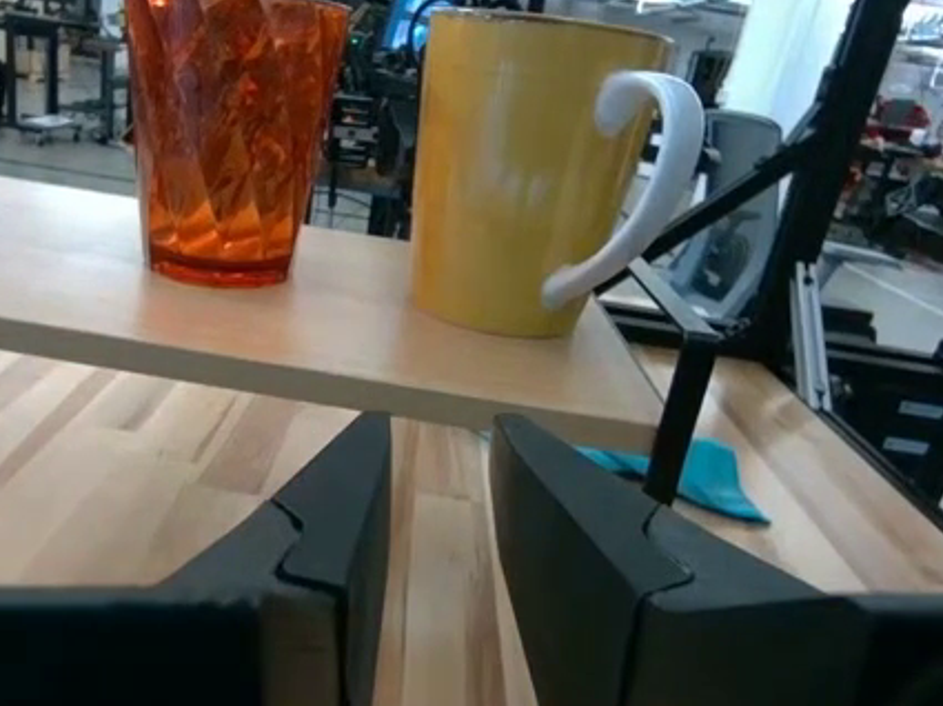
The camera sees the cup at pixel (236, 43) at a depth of 26 cm.
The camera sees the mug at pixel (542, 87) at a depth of 25 cm.
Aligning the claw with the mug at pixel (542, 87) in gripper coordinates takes 4 cm right and 5 cm up.
